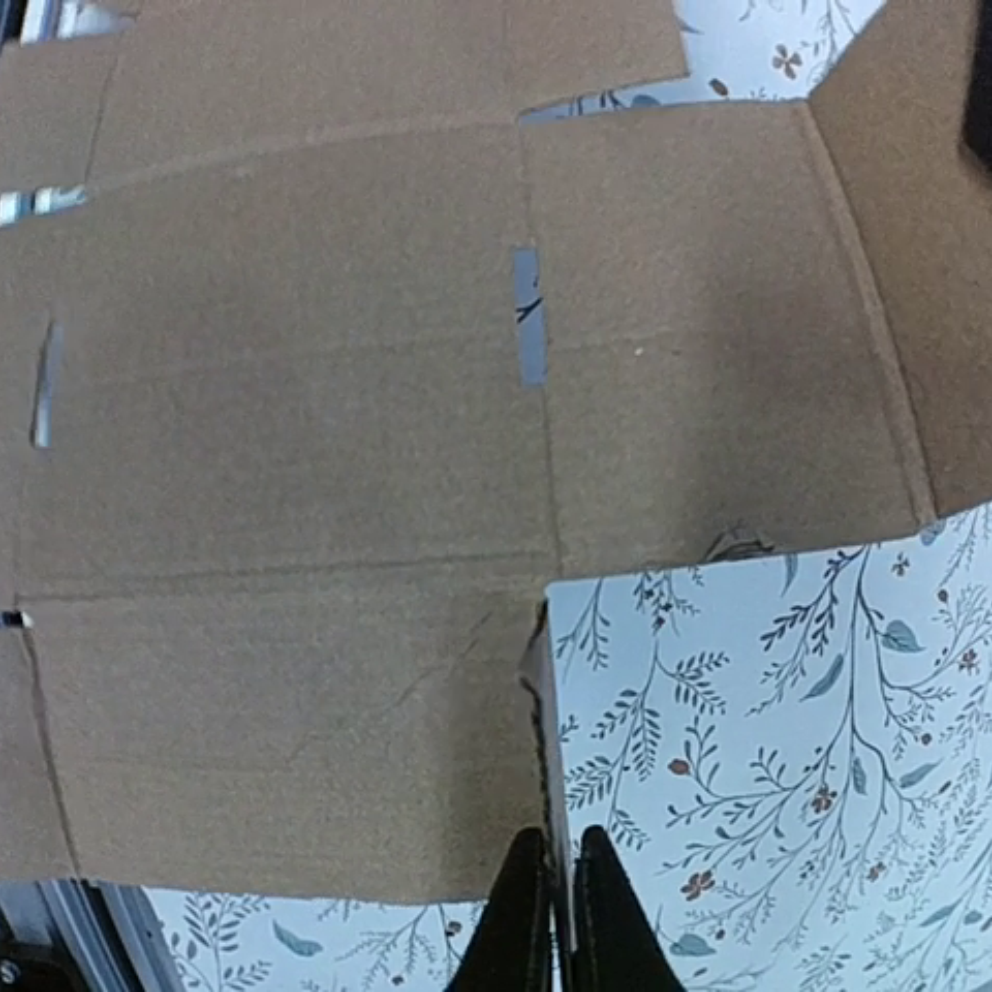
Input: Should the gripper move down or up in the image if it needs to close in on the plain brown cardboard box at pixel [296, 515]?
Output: up
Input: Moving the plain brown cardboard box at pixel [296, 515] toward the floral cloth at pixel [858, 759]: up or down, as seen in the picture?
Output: down
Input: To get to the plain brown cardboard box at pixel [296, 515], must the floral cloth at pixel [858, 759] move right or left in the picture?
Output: left
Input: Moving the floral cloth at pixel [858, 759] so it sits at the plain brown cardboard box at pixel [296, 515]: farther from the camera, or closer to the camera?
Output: closer
